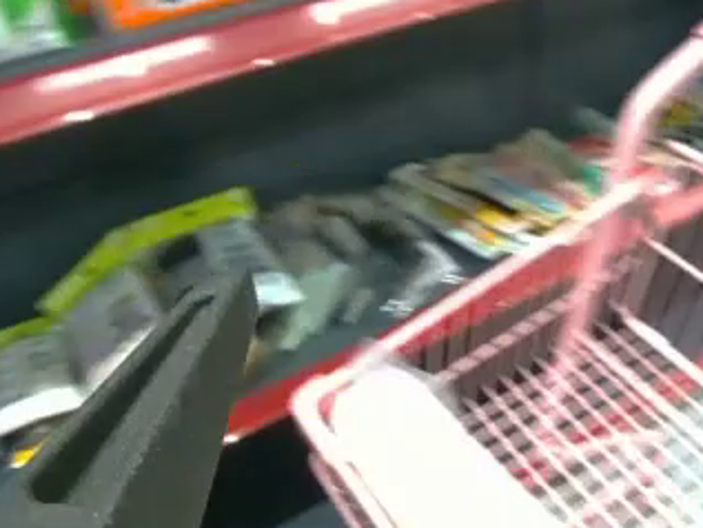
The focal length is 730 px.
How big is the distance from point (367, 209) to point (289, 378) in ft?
0.968

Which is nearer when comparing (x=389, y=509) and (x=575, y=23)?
(x=389, y=509)

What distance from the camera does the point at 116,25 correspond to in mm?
645

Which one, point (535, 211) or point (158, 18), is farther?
point (535, 211)

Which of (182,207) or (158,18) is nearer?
(158,18)

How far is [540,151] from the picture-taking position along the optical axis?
1.140 meters

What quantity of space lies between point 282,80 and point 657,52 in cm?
70.9

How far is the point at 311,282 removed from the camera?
0.917 metres

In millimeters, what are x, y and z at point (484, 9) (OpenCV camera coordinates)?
(200, -376, 1090)

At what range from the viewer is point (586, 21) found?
118.3 cm

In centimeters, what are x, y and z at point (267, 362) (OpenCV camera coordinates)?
(-9.6, 11.9, 88.5)

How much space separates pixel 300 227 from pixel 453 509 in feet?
2.020

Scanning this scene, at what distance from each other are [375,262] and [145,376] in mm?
855

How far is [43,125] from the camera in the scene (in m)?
0.623

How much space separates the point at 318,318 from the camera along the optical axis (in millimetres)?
916

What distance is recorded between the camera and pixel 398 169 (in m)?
1.151

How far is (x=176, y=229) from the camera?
100.5cm

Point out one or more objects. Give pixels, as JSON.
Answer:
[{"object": "cart", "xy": [655, 429]}]
